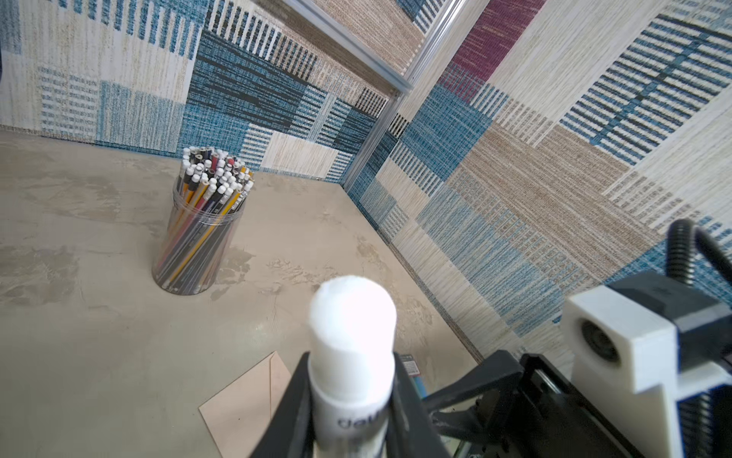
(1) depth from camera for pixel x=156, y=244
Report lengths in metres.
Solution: 0.397 metres.
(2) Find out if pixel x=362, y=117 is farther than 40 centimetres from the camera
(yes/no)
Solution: Yes.
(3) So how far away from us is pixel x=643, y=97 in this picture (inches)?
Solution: 19.4 inches.
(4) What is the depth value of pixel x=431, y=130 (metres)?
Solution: 0.783 metres.
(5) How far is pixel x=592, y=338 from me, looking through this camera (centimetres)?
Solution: 12.0 centimetres.
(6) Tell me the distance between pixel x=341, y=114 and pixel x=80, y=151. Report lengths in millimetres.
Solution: 592 millimetres.
